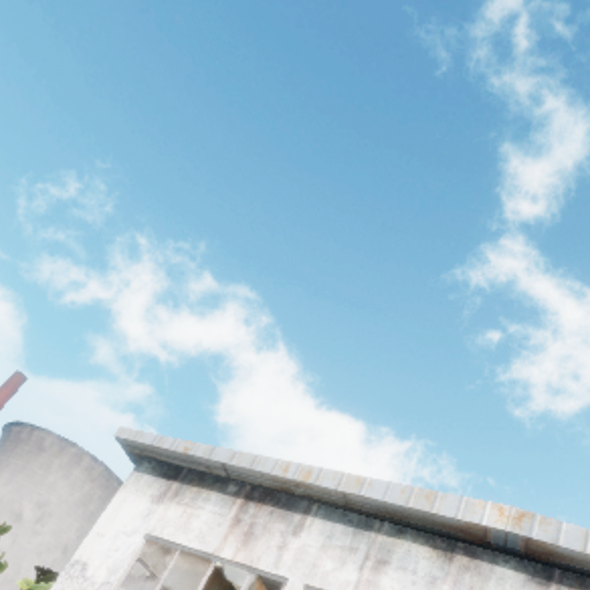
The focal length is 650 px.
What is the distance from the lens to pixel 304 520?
46.2 feet

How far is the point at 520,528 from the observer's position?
12.1 meters

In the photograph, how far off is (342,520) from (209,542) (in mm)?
3050

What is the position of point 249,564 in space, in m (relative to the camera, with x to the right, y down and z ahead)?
(-0.94, 5.96, 13.54)

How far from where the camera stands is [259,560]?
13.6 meters

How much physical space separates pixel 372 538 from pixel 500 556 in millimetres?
2764

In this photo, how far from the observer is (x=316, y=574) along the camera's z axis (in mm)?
13001

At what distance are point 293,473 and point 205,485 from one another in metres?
2.42

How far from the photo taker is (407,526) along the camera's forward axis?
1362cm

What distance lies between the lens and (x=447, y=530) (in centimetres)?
1310

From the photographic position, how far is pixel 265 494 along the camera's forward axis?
14852 mm

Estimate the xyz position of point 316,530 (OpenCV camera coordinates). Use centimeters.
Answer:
(52, 534, 1382)

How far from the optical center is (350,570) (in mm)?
12897

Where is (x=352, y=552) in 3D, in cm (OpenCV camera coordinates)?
(128, 564, 1321)

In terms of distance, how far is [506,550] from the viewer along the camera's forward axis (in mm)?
12654

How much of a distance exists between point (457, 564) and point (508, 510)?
1.57m
